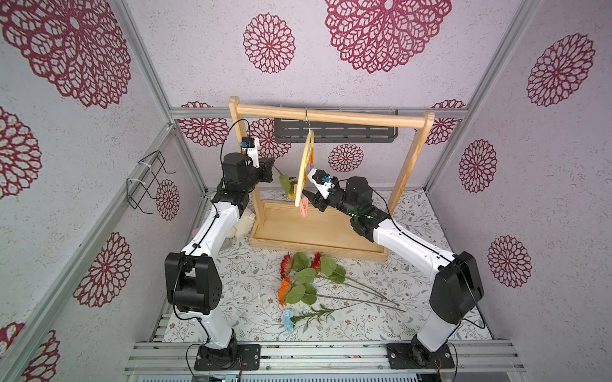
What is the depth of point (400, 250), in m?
0.560
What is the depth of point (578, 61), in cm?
58.9
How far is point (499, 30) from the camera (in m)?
0.757
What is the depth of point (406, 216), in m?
1.127
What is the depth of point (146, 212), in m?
0.771
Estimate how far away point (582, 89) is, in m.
0.583
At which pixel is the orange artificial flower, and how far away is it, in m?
(288, 293), 0.818 m
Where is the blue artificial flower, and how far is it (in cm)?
(288, 319), 78.8 cm
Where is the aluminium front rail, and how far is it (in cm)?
(472, 356), 77.5 cm
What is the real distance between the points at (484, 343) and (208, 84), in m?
1.322
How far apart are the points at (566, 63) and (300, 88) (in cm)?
75.2
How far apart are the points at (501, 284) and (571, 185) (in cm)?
38.6
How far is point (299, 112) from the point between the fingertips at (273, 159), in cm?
23.6
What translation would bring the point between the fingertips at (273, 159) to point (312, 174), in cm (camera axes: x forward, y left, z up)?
-19.0, -13.2, -8.2
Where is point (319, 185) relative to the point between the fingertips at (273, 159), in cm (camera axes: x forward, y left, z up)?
-18.3, -15.0, -11.1
